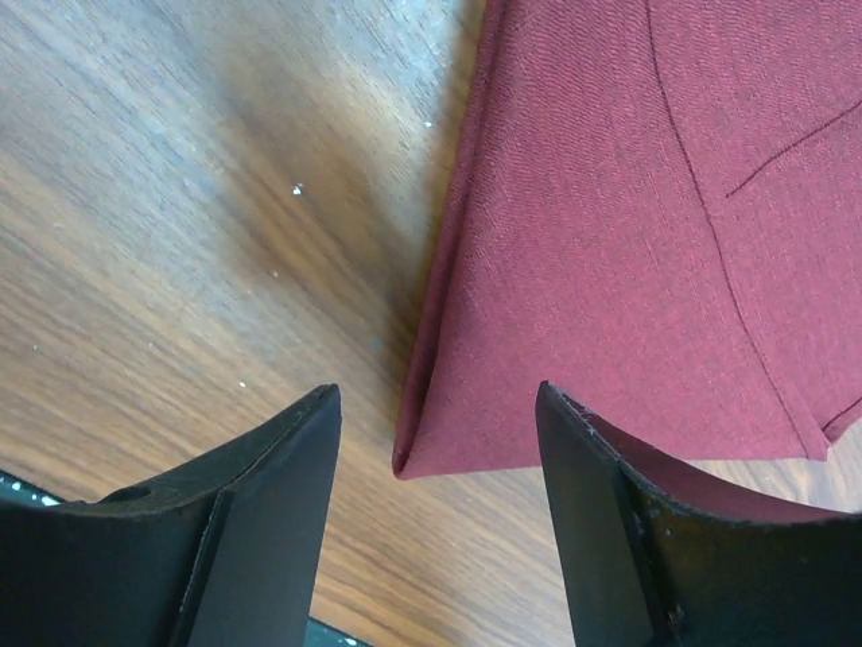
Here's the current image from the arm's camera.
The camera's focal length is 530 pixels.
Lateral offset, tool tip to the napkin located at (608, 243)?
right 0.07 metres
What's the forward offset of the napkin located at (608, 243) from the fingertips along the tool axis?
0.08 metres
